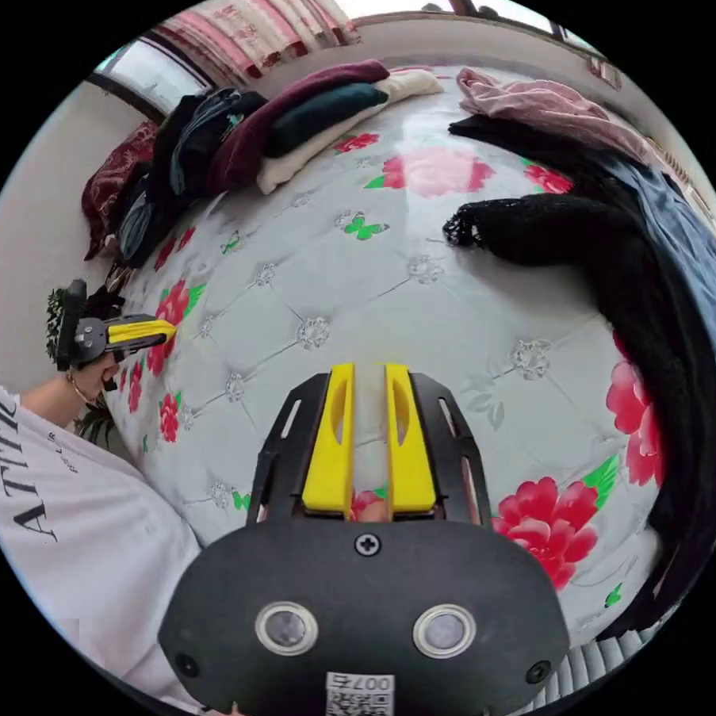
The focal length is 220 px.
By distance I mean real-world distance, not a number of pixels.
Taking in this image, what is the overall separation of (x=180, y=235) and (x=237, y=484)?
2.692ft

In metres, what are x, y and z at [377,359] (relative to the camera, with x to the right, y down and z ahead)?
(0.019, 0.001, 0.214)

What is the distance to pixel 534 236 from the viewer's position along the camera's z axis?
14.5cm

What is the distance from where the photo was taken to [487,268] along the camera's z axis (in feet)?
0.652

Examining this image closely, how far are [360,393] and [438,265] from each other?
15.7cm

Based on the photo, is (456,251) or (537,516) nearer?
(537,516)

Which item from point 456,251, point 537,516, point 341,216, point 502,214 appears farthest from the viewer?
point 341,216

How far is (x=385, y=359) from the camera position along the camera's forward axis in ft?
0.690

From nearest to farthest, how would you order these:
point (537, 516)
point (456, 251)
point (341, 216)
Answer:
point (537, 516)
point (456, 251)
point (341, 216)

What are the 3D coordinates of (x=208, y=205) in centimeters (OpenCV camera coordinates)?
(-47.3, -49.3, 52.5)

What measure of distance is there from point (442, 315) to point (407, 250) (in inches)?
3.54

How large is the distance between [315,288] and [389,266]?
0.091 meters

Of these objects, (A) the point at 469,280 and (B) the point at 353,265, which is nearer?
(A) the point at 469,280

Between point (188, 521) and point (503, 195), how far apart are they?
2.287ft

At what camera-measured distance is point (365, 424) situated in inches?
7.95

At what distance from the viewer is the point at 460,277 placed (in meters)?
0.206

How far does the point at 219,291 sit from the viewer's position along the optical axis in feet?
1.115

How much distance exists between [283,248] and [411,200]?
0.195 meters

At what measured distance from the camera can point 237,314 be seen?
0.993 feet

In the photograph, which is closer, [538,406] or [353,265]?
[538,406]

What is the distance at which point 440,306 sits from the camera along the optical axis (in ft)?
0.676

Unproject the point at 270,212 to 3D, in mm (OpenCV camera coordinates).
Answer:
(-163, -275, 352)

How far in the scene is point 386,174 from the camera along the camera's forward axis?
0.281 m
